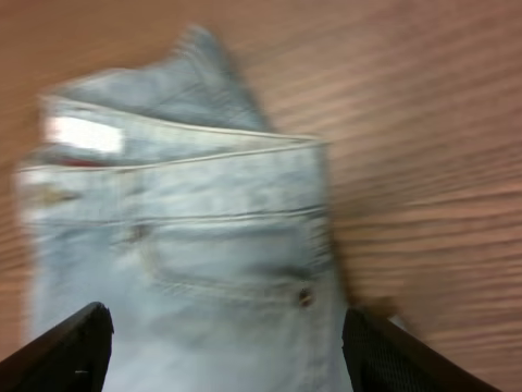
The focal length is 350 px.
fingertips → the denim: 14.6 cm
